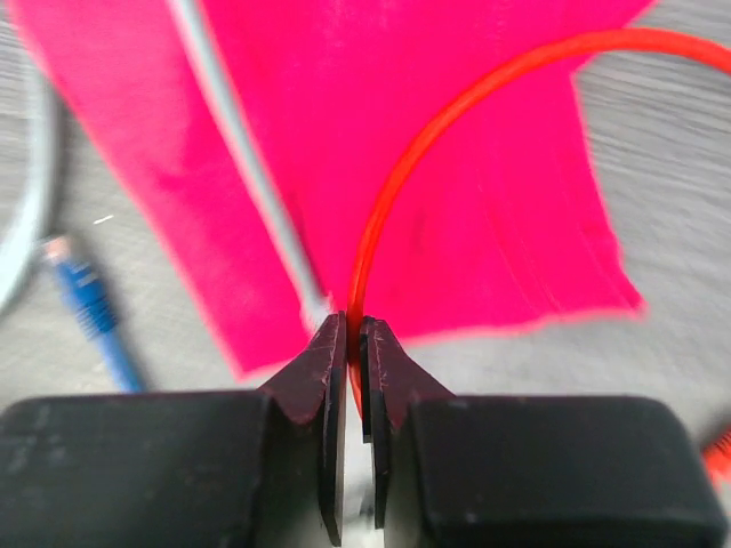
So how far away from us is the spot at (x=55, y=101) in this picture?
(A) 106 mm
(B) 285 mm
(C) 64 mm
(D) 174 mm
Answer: (D) 174 mm
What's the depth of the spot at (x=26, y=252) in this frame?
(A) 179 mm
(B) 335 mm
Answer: (A) 179 mm
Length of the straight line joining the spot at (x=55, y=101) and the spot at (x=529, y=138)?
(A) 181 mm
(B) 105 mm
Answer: (A) 181 mm
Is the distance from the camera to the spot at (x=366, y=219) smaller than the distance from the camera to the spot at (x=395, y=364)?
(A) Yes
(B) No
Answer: (B) No
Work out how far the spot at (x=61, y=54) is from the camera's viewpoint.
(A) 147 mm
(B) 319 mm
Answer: (A) 147 mm
